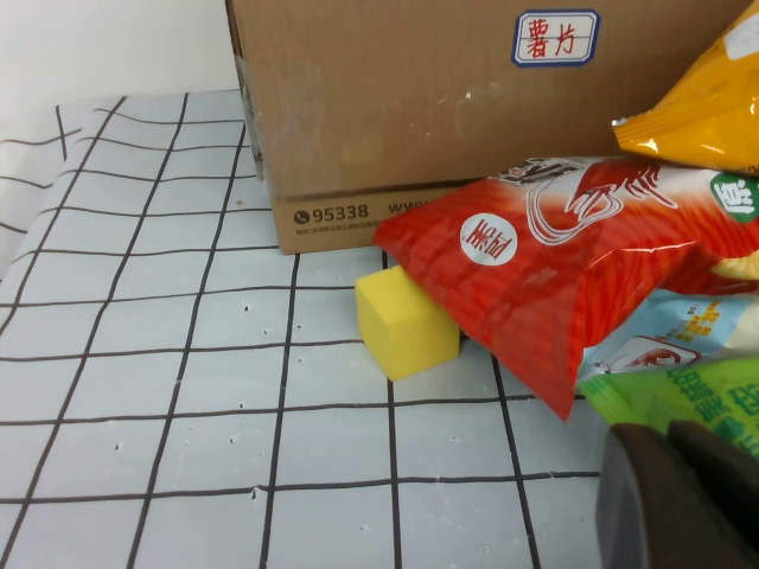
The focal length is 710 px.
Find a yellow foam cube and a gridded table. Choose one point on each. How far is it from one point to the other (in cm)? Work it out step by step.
Yellow foam cube: pixel (406, 321), depth ~ 28.7 cm
Gridded table: pixel (144, 357), depth ~ 32.8 cm
Gap in the image plane ~ 11.9 cm
Depth gap = 32.8 - 28.7 = 4.1 cm
Total distance = sqrt(gap in the image plane**2 + depth gap**2) = sqrt(11.9**2 + 4.1**2) = 12.6 cm
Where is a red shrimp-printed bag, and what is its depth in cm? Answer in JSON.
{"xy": [569, 262], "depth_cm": 23.4}
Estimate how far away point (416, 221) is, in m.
0.316
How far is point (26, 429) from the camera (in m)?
0.298
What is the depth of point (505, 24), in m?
0.312
